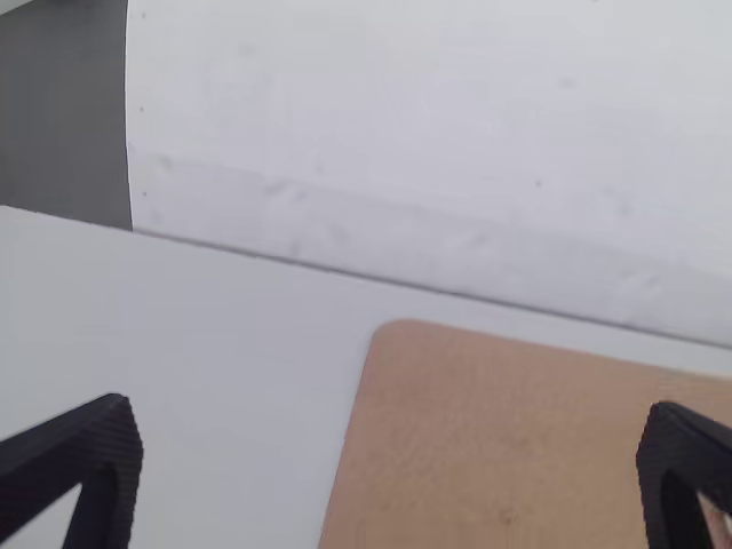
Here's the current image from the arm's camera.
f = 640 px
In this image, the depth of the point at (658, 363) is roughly 58.1 centimeters.
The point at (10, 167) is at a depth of 87.2 centimeters.
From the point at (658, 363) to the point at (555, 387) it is 13.4 centimeters.
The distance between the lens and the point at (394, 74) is 60.7 centimeters.
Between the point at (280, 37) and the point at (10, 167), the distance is 60.8 centimeters.
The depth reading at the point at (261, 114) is 65.9 centimeters.
